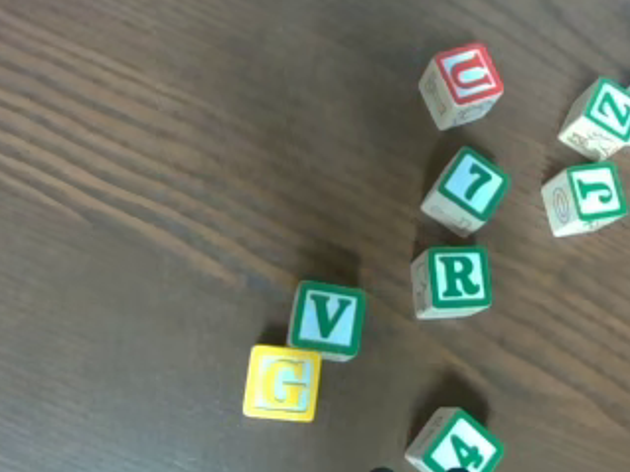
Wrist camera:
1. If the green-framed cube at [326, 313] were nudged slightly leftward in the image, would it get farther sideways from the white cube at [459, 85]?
Yes.
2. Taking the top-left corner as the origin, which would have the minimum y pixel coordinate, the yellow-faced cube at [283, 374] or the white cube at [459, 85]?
The white cube.
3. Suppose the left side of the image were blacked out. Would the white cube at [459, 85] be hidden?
No.
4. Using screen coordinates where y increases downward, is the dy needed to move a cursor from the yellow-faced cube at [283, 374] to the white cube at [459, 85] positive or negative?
Negative.
